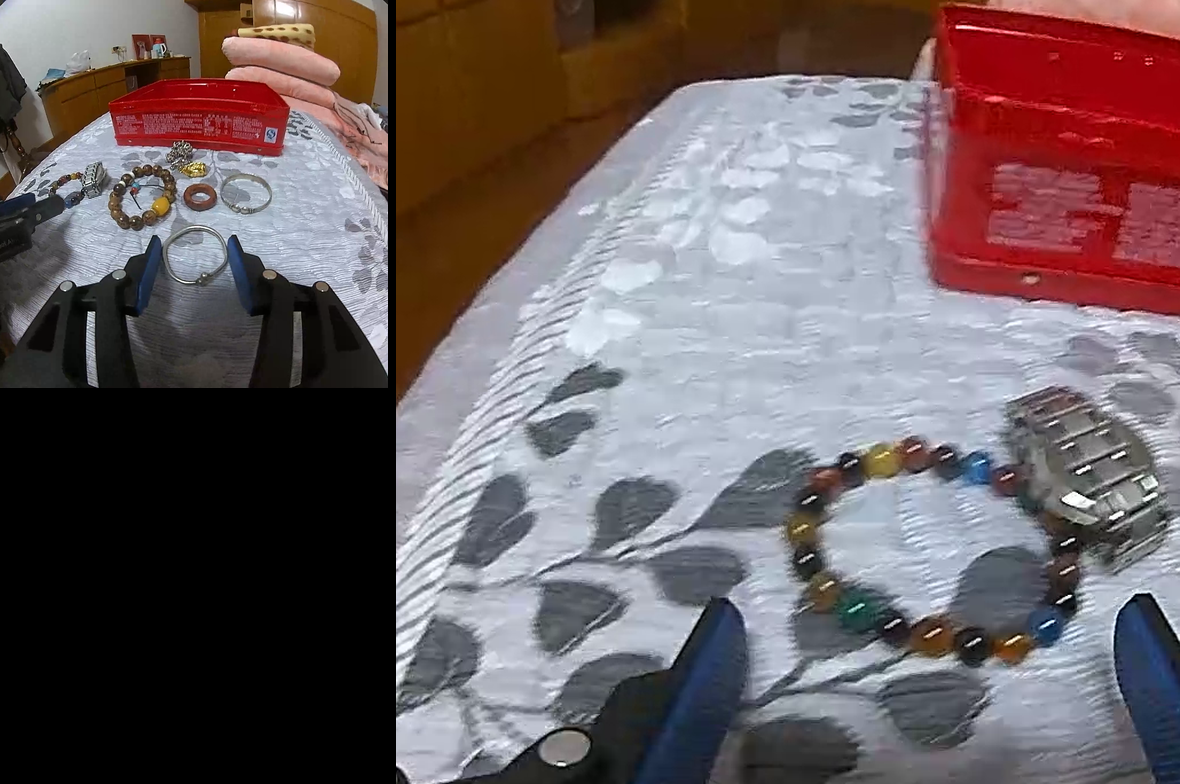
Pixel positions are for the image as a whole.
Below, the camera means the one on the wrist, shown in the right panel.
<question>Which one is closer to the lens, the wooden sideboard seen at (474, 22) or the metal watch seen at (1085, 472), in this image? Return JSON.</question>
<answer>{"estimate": "metal watch"}</answer>
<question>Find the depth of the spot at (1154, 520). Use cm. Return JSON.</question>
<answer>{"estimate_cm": 13.4}</answer>
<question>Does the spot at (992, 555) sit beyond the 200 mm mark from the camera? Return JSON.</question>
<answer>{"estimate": false}</answer>
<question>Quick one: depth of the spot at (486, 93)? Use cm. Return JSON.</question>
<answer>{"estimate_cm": 147.3}</answer>
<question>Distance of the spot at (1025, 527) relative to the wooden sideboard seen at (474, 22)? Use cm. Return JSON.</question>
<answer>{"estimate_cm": 169.7}</answer>
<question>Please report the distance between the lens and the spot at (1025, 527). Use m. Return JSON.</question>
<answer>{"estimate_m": 0.150}</answer>
